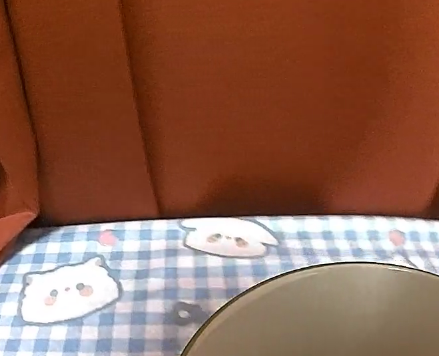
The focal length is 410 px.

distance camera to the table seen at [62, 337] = 13 in
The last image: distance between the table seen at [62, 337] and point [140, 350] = 3 in
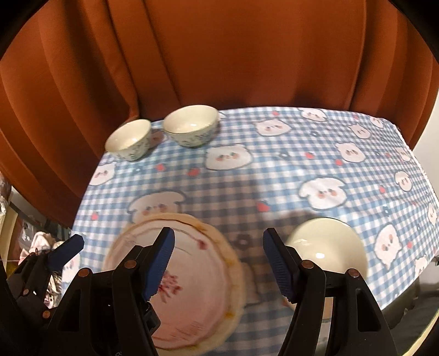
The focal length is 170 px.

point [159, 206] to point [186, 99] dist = 13 in
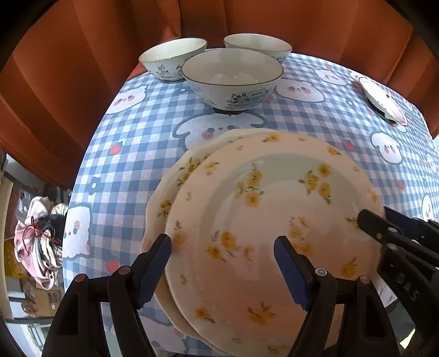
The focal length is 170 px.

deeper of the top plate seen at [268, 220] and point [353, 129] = point [353, 129]
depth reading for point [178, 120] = 9 in
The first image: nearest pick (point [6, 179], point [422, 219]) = point [6, 179]
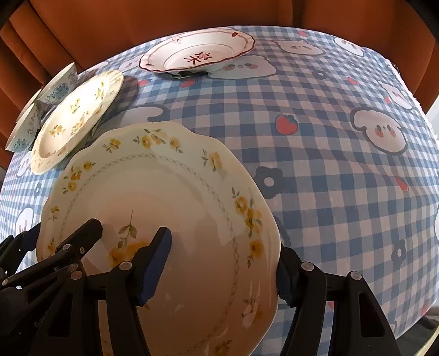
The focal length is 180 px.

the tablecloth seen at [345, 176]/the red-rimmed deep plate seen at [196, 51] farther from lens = the red-rimmed deep plate
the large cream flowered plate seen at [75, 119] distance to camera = 8 in
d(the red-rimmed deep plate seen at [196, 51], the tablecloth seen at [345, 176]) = 11 in
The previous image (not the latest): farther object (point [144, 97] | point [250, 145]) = point [144, 97]
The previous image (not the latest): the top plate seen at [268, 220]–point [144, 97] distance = 12 in
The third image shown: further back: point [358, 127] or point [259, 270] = point [358, 127]
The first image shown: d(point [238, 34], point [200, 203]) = 8 in
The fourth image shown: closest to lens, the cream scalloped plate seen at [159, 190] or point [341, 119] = the cream scalloped plate seen at [159, 190]
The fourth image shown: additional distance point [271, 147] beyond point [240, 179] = 2 in
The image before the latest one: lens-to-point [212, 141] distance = 6 in
